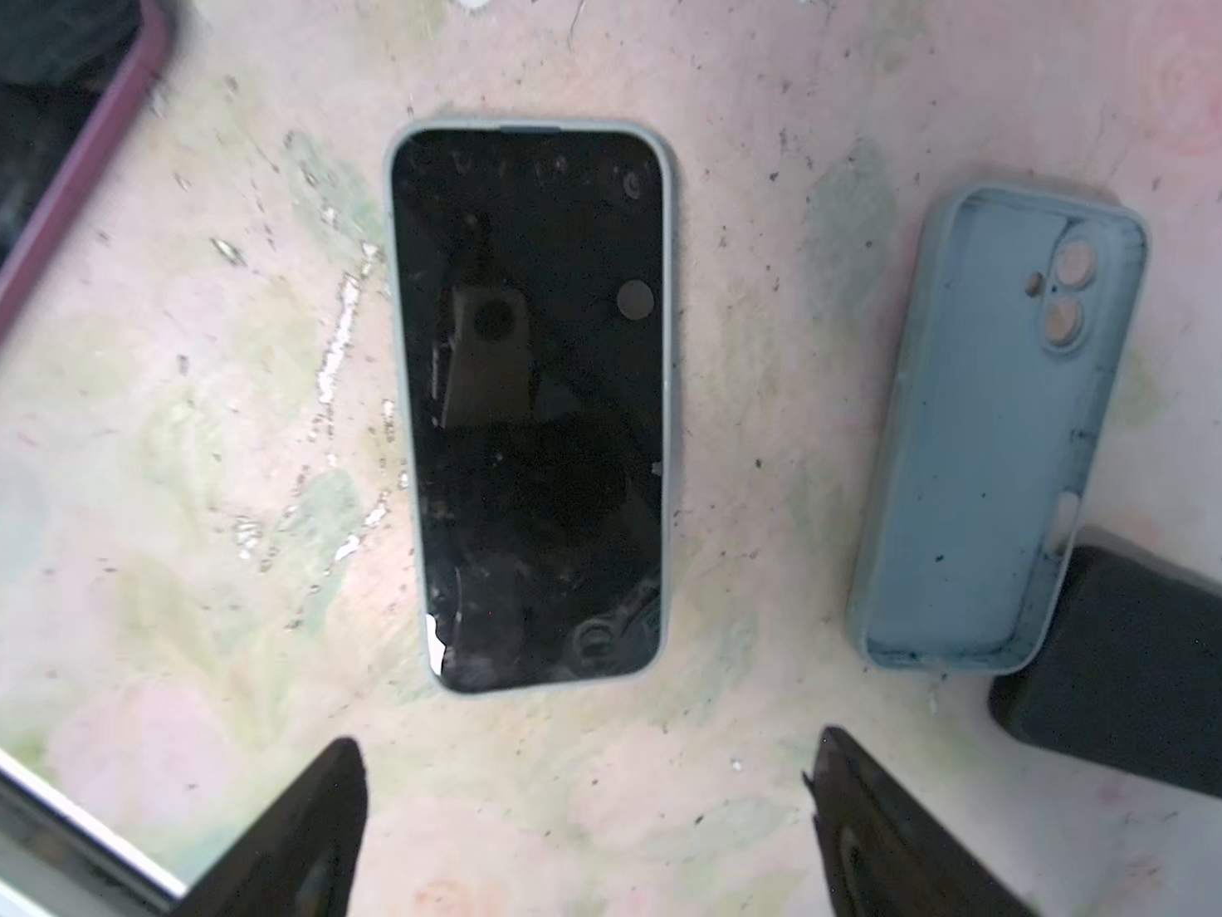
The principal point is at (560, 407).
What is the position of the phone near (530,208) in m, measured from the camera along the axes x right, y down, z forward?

(-0.013, -0.058, 0.151)

